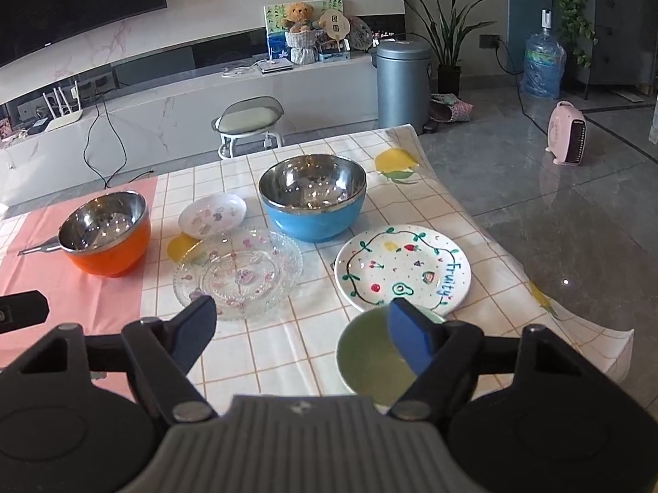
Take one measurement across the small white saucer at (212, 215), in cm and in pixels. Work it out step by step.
Real size ≈ 9.8 cm
Edges: (178, 226), (245, 204)
Apparent size = √((245 − 178)² + (226 − 204)²) = 71 px
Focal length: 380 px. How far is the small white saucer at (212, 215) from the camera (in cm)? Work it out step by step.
Distance = focal length × real size / apparent size = 380 × 9.8 / 71 = 52.5 cm
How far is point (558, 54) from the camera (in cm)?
170.9
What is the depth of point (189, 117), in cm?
153.0
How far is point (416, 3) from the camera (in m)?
1.683
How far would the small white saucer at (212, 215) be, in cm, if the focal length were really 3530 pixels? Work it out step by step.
Distance = focal length × real size / apparent size = 3530 × 9.8 / 71 = 487.2 cm
